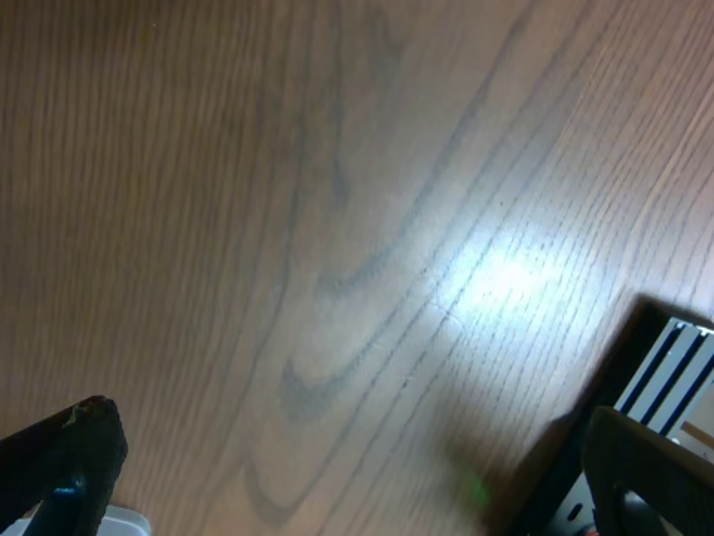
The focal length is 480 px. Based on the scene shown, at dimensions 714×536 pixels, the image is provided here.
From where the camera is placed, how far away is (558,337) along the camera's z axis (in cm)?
31.1

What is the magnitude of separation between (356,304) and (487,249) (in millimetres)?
82

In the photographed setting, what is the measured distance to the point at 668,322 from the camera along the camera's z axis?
296 millimetres

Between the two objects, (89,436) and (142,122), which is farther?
(142,122)

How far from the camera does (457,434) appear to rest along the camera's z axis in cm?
32.7

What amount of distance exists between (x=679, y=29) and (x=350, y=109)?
17.7cm

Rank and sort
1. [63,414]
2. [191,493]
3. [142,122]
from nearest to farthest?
[63,414], [142,122], [191,493]

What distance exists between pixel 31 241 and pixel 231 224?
0.099m

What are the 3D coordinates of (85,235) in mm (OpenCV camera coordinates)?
(-138, -16, 241)

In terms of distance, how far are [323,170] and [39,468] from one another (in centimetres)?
19.7

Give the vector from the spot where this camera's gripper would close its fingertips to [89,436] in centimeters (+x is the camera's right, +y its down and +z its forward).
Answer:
(-4.5, -0.5, -1.1)

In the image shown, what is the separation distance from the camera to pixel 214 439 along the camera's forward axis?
298 mm

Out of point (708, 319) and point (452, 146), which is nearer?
point (452, 146)

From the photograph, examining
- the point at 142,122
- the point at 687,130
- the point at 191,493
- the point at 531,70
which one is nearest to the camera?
the point at 142,122

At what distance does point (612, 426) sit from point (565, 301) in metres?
0.231

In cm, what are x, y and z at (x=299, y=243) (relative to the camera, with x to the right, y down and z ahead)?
(-3.1, -1.3, 26.0)

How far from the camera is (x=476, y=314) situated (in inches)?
11.61

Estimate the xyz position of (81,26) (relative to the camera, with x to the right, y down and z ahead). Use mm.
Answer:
(-122, -107, 208)

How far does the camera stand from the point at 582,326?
311 millimetres

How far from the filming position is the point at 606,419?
3.50 inches

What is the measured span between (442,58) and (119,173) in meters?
0.168

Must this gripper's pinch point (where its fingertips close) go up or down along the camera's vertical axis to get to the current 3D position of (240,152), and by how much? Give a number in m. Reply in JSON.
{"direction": "up", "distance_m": 0.092}

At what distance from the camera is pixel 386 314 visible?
285mm

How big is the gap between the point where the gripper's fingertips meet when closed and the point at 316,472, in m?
0.249

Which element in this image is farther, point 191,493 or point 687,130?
point 191,493

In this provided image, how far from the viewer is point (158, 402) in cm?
28.3

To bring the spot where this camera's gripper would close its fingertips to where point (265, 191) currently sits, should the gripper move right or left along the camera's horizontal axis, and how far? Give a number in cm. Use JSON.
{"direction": "left", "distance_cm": 4.5}
